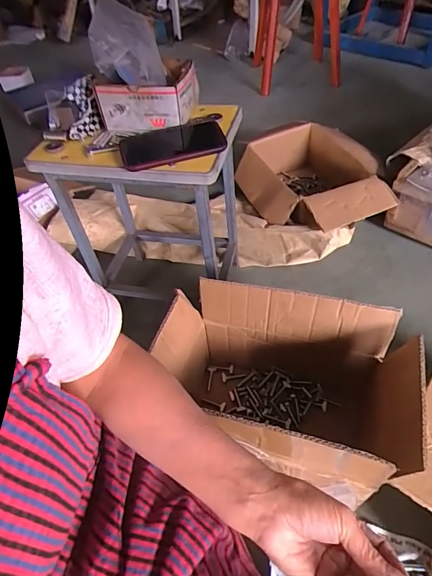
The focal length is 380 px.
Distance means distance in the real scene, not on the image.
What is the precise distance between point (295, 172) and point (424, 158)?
0.45 metres

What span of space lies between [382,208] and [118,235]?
72.2 cm

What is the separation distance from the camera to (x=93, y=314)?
312 mm

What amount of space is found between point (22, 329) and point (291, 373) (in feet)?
2.11

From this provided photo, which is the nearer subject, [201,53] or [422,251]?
[422,251]

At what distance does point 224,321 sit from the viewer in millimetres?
734

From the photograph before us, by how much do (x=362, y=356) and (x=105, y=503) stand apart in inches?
19.34

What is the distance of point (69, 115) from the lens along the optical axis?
0.66 m

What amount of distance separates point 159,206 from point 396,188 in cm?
69.9

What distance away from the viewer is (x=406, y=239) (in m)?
1.11

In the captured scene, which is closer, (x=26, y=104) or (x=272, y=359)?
(x=272, y=359)

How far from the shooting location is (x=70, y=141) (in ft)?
2.21

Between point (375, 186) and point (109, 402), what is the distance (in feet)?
3.17

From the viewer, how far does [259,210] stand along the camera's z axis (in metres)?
1.19

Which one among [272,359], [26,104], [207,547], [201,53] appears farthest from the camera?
[201,53]

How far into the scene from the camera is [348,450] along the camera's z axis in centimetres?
47.3

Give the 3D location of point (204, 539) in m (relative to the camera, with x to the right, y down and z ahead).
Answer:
(-0.010, 0.226, 0.344)

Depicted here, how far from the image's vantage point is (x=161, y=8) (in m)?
2.27

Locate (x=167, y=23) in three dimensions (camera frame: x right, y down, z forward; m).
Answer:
(-0.292, -1.600, 2.320)

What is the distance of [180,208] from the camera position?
4.009ft

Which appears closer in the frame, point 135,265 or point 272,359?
point 272,359

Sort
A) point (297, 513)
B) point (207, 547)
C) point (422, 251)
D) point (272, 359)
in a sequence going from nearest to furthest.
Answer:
1. point (297, 513)
2. point (207, 547)
3. point (272, 359)
4. point (422, 251)

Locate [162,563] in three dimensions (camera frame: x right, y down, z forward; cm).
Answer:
(-4.6, 23.3, 32.5)
